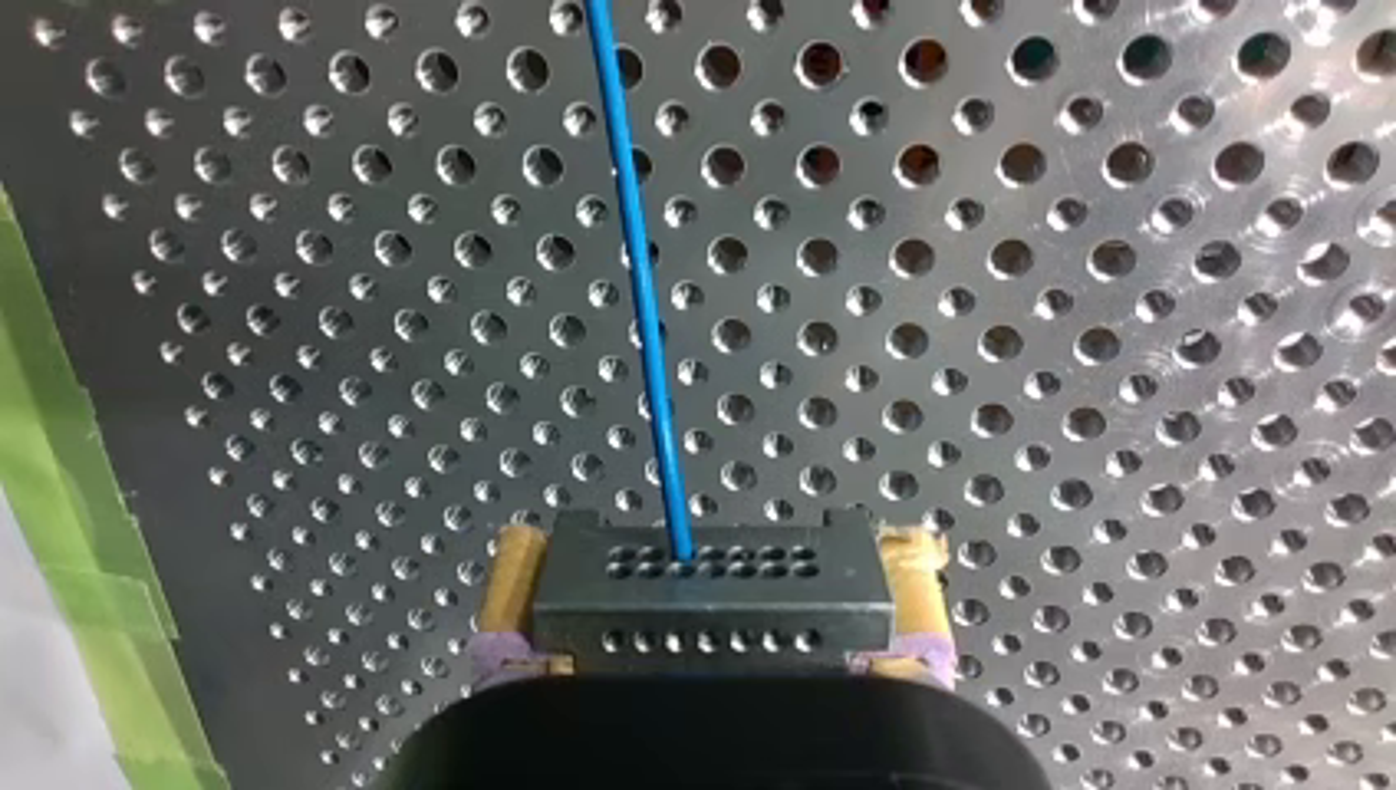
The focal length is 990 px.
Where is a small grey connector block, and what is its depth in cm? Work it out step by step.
Location: (778, 600)
Edges: (538, 592), (887, 592)
Apparent span = 887 − 538 = 349 px
Real span ≈ 3.9 cm
Distance from the camera = focal length × real span ÷ apparent span = 990 × 3.9 ÷ 349 = 11.1 cm
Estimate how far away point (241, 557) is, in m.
0.301
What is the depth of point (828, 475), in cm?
25.1
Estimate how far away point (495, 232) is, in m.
0.227
